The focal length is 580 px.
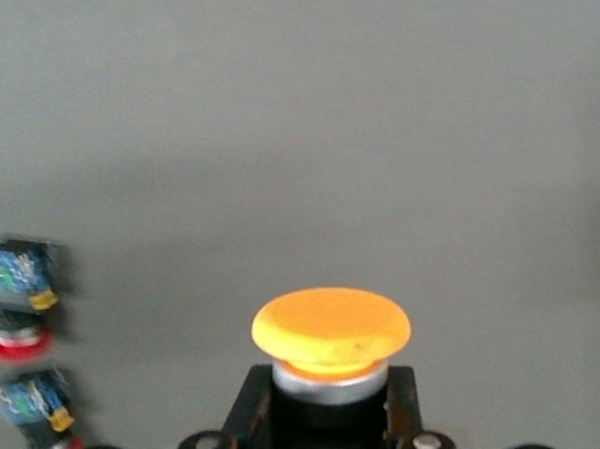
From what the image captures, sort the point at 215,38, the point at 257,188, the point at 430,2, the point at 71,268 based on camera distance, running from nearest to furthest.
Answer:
the point at 430,2 → the point at 215,38 → the point at 257,188 → the point at 71,268

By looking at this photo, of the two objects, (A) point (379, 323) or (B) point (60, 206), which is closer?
(A) point (379, 323)

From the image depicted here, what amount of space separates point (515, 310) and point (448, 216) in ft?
0.28

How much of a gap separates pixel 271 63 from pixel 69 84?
129mm

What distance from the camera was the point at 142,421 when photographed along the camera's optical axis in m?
0.47

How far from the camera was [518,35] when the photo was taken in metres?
0.33

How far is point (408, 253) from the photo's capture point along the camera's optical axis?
39.1 centimetres

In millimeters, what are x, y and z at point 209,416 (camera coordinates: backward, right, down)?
(-459, -68, 147)

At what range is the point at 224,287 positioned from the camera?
16.42 inches

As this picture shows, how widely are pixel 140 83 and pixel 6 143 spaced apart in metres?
0.10

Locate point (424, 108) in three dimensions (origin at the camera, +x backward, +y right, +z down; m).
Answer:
(-0.354, 0.078, -0.072)

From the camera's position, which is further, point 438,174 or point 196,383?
point 196,383

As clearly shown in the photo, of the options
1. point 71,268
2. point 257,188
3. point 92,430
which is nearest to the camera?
point 257,188

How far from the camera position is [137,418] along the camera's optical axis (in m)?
0.47

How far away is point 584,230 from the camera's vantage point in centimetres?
36.8

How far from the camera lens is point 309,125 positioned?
1.206 feet

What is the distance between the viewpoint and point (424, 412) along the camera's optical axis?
1.431 feet

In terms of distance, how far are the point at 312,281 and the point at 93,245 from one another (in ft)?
0.50

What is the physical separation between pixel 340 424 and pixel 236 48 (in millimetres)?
271

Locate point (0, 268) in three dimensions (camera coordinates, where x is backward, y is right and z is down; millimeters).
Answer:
(-404, -196, 28)

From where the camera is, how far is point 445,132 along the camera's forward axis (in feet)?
1.17

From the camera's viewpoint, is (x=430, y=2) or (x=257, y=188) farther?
(x=257, y=188)

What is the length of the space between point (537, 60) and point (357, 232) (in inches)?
6.19
